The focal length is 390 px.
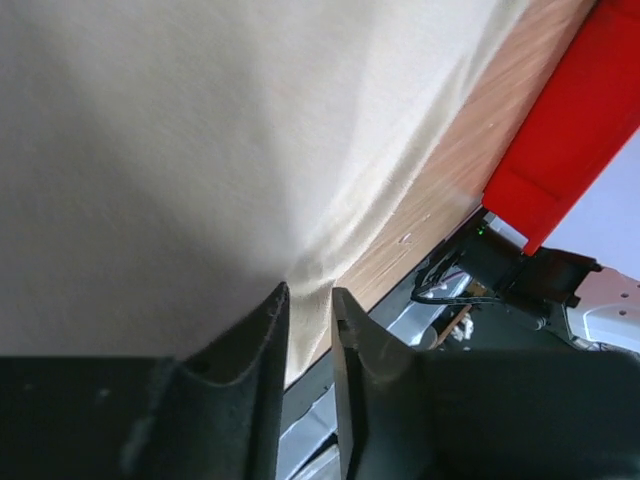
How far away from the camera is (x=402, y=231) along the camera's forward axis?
0.285 m

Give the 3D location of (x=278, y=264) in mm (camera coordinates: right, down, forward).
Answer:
(-17, 9, 160)

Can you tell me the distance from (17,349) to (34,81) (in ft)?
0.211

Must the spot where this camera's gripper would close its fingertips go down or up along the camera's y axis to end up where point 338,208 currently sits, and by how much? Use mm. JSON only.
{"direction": "up", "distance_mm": 33}

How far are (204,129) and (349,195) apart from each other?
9.0 cm

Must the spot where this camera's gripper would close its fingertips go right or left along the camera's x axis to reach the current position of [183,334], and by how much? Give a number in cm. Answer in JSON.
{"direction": "left", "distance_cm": 4.6}

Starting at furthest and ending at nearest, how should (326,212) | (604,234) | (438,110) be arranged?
(604,234) → (438,110) → (326,212)

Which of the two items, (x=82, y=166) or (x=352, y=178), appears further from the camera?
(x=352, y=178)

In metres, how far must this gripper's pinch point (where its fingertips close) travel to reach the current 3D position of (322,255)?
0.038

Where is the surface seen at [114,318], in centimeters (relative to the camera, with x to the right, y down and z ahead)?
(-5.9, 2.2, 11.1)

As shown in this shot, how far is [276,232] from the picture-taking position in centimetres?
14.6

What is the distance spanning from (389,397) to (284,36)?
8.8cm

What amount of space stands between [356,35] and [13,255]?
10.4 centimetres

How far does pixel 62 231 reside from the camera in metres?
0.083

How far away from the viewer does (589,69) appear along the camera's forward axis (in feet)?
1.001

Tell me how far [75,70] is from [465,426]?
7.9cm

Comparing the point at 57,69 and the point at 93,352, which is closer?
the point at 57,69

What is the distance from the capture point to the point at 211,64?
8.6cm

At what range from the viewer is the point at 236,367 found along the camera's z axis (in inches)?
2.82

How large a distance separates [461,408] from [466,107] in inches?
8.79

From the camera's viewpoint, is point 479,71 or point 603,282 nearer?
point 479,71

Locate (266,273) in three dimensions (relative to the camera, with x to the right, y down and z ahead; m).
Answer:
(-0.022, 0.013, 0.157)

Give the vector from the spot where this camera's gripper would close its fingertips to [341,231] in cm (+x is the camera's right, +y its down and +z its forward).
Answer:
(1.3, -2.3, 3.8)

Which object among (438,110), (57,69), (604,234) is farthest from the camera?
(604,234)

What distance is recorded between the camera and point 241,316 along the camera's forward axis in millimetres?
165

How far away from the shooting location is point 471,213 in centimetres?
46.2

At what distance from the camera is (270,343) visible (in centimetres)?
9.1
